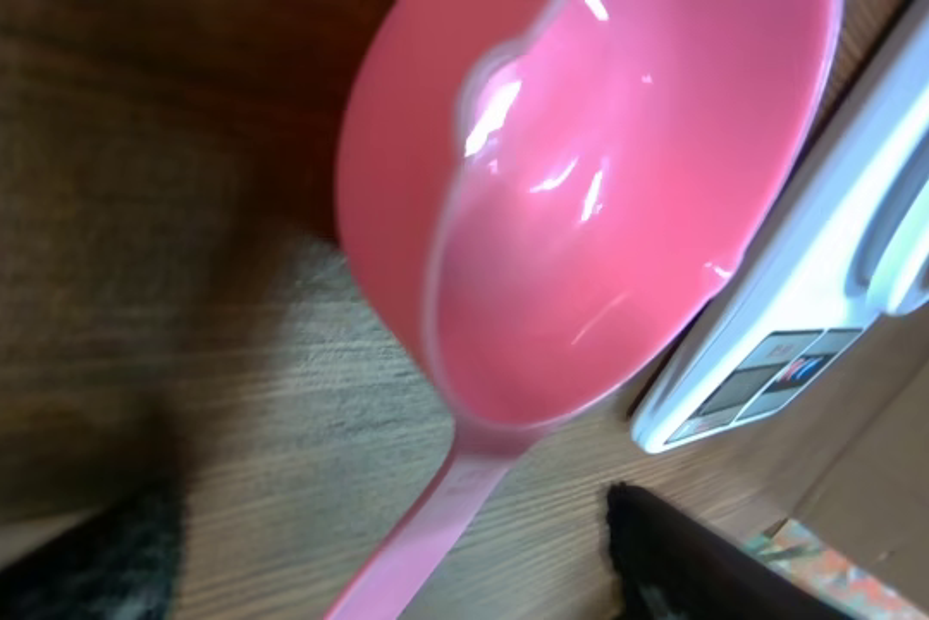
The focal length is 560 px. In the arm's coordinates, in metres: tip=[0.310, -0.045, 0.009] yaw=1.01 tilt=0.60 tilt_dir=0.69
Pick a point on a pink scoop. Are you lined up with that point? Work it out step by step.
Pink scoop: pixel (575, 130)
Spot straight below the gripper: (402, 509)
Error right in the picture: about 0.047 m
Error up in the picture: about 0.052 m
Picture right, in the arm's axes = (cos(yaw), sin(yaw)) = (cos(1.01), sin(1.01)) = (0.532, 0.847)
Picture up, in the arm's axes = (-sin(yaw), cos(yaw)) = (-0.847, 0.532)
Move = error right * picture right + error up * picture up = 0.047 * (0.532, 0.847) + 0.052 * (-0.847, 0.532) = (-0.019, 0.067) m
Goal = tip + move = (0.310, -0.045) + (-0.019, 0.067) = (0.291, 0.022) m
Length of the move = sqrt((-0.019)^2 + 0.067^2) = 0.070 m
Lined up (within 0.02 m)? 0.070 >= 0.02, so no
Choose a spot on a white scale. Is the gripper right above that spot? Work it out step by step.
White scale: pixel (850, 241)
Spot straight below the gripper: (402, 509)
Error right in the picture: about 0.167 m
Error up in the picture: about 0.002 m
Picture right, in the arm's axes = (cos(yaw), sin(yaw)) = (cos(1.01), sin(1.01)) = (0.532, 0.847)
Picture up, in the arm's axes = (-sin(yaw), cos(yaw)) = (-0.847, 0.532)
Move = error right * picture right + error up * picture up = 0.167 * (0.532, 0.847) + 0.002 * (-0.847, 0.532) = (0.087, 0.143) m
Goal = tip + move = (0.310, -0.045) + (0.087, 0.143) = (0.397, 0.098) m
Length of the move = sqrt(0.087^2 + 0.143^2) = 0.167 m
Lined up (within 0.02 m)? 0.167 >= 0.02, so no
